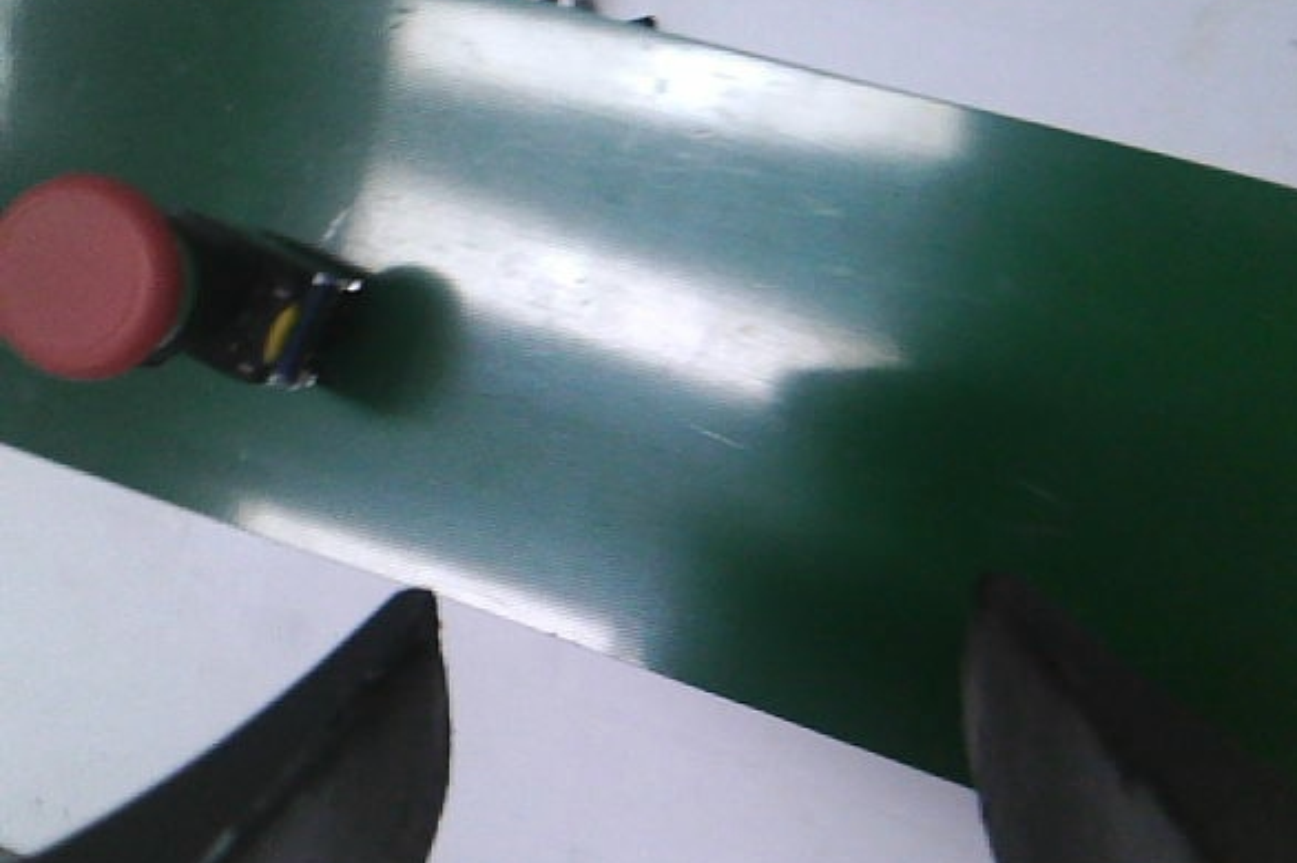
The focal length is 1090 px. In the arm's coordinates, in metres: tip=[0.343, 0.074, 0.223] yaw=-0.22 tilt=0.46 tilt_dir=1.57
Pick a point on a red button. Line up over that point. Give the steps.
Red button: at (91, 253)
Going straight down, the gripper lands at: (791, 560)
Gap right in the picture ≈ -0.115 m
Gap up in the picture ≈ 0.062 m
Picture right, in the arm's axes = (cos(yaw), sin(yaw)) = (cos(-0.22), sin(-0.22)) = (0.976, -0.218)
Picture up, in the arm's axes = (-sin(yaw), cos(yaw)) = (0.218, 0.976)
Move = gap right × picture right + gap up × picture up = -0.115 × (0.976, -0.218) + 0.062 × (0.218, 0.976) = (-0.099, 0.086) m
New position = tip + move = (0.343, 0.074) + (-0.099, 0.086) = (0.244, 0.160) m
Distance to move = √((-0.099)² + 0.086²) = 0.131 m
Lined up to begin with (within 0.02 m)? 0.131 ≥ 0.02, so no
